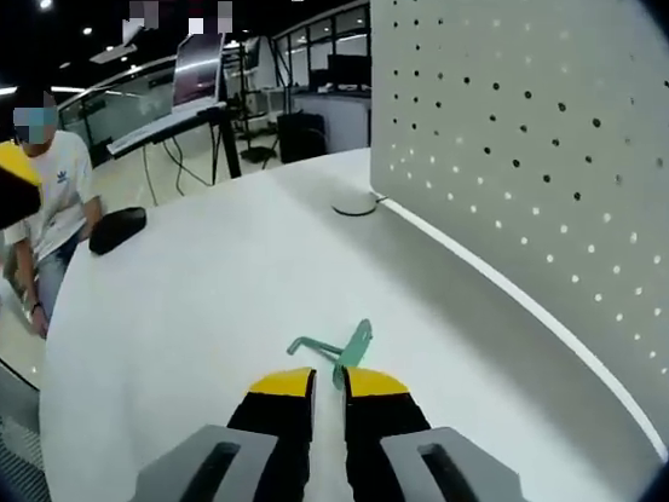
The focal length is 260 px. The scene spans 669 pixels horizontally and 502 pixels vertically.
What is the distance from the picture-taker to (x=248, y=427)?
60 millimetres

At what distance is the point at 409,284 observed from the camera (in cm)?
19.3

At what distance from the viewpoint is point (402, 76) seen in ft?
0.626

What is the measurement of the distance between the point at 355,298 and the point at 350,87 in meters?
2.857

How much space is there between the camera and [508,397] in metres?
0.111

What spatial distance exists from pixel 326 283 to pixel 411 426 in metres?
0.141

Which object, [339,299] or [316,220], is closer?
[339,299]

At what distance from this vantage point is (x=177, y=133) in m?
0.403

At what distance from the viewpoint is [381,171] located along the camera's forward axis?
0.275 meters

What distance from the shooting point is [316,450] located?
100 mm

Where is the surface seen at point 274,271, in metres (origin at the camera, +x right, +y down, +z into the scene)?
(-0.050, 0.017, 0.208)

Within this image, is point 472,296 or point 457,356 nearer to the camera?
point 457,356

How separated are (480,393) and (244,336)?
0.510 feet

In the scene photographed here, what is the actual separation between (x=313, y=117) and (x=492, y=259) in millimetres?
2343

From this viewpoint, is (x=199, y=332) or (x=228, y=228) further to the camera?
(x=228, y=228)

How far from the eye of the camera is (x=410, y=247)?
0.230 meters

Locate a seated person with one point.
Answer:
[51,205]

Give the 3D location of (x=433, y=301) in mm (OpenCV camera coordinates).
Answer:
(74, 38, 178)
